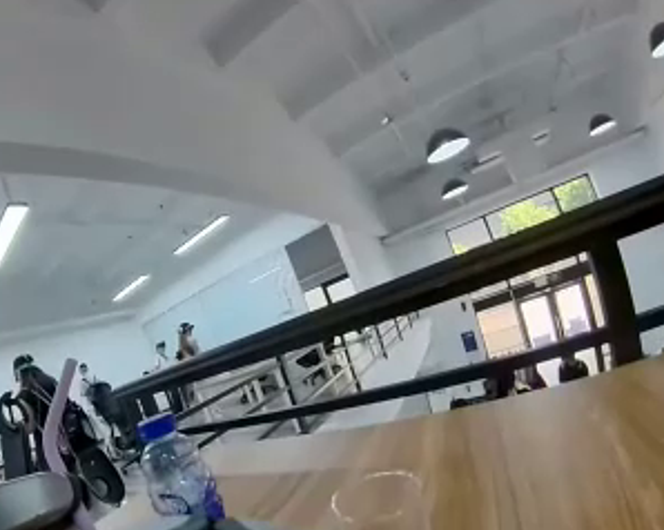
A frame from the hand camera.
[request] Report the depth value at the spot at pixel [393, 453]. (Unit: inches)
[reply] Close to 20.2 inches.
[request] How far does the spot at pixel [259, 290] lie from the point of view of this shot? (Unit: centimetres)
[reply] Somewhere near 531.8 centimetres.
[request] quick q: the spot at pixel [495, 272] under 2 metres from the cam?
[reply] yes
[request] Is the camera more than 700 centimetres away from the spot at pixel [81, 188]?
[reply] no
